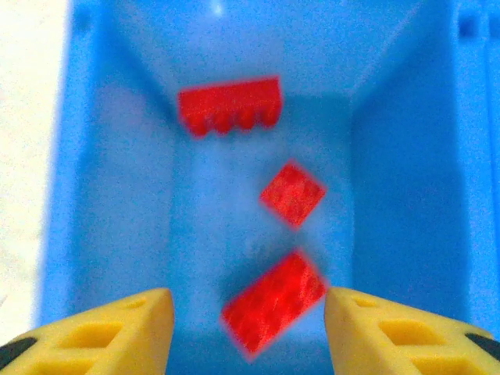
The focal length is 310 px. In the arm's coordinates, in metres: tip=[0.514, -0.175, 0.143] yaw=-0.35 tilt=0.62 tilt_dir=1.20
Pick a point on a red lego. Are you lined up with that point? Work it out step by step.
Red lego: pixel (289, 289)
Where the gripper would land if it went straight down: (244, 270)
Gap right in the image ≈ 0.027 m
Gap up in the image ≈ -0.009 m
Image right, in the arm's axes = (cos(yaw), sin(yaw)) = (cos(-0.35), sin(-0.35)) = (0.939, -0.343)
Image up, in the arm's axes = (-sin(yaw), cos(yaw)) = (0.343, 0.939)
Move = gap right · image right + gap up · image up = 0.027 · (0.939, -0.343) + (-0.009) · (0.343, 0.939) = (0.022, -0.018) m
Target = tip + move = (0.514, -0.175) + (0.022, -0.018) = (0.536, -0.193) m
Distance to move = √(0.022² + (-0.018)²) = 0.028 m
Lined up (within 0.02 m)? 0.028 ≥ 0.02, so no
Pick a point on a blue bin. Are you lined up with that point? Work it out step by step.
Blue bin: pixel (391, 115)
Where the gripper would land if it went straight down: (244, 270)
Gap right in the image ≈ 0.076 m
Gap up in the image ≈ 0.083 m
Image right, in the arm's axes = (cos(yaw), sin(yaw)) = (cos(-0.35), sin(-0.35)) = (0.939, -0.343)
Image up, in the arm's axes = (-sin(yaw), cos(yaw)) = (0.343, 0.939)
Move = gap right · image right + gap up · image up = 0.076 · (0.939, -0.343) + 0.083 · (0.343, 0.939) = (0.100, 0.052) m
Target = tip + move = (0.514, -0.175) + (0.100, 0.052) = (0.614, -0.123) m
Distance to move = √(0.100² + 0.052²) = 0.113 m
Lined up (within 0.02 m)? 0.113 ≥ 0.02, so no
